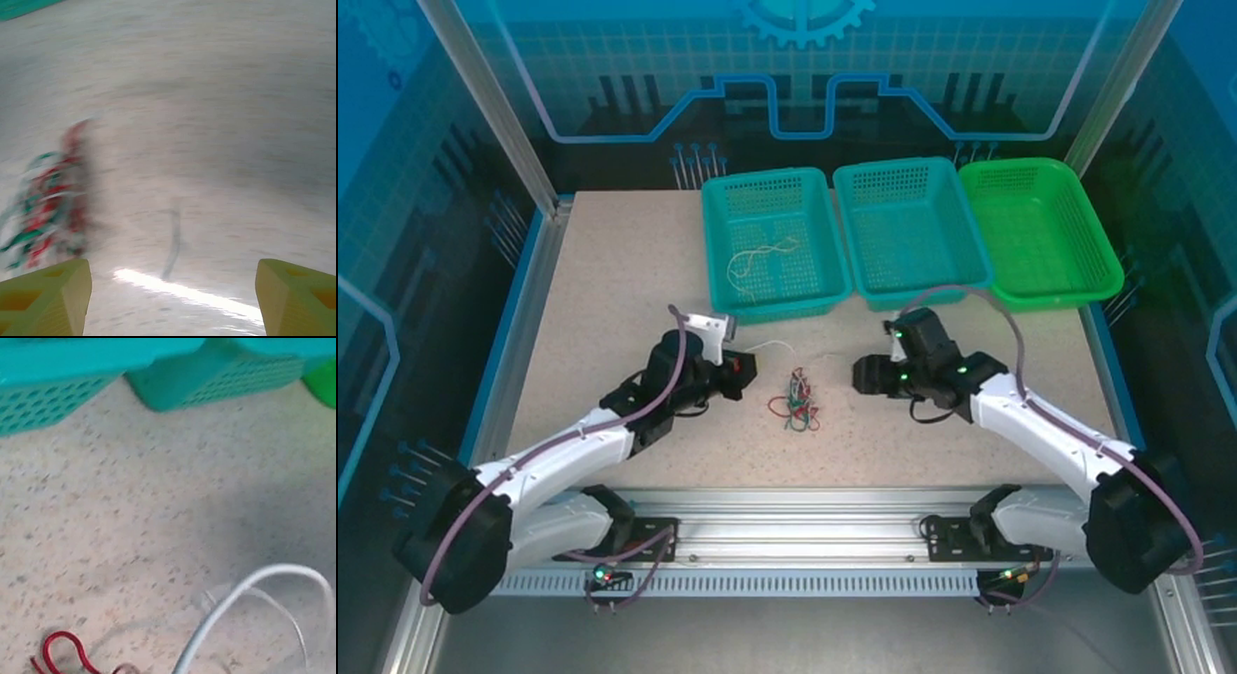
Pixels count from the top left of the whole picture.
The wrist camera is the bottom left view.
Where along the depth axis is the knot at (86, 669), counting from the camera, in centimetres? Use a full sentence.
From the lens, the knot at (86, 669) is about 23.6 cm away.
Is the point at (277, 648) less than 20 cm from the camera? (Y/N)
N
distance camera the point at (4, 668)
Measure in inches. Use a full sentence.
Measured from the camera, the point at (4, 668) is 8.4 in away.
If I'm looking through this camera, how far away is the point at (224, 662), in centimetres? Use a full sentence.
The point at (224, 662) lies at roughly 29.0 cm from the camera.
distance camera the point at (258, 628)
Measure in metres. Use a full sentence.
The point at (258, 628) has a depth from the camera of 0.322 m.
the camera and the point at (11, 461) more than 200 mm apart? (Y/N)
Y
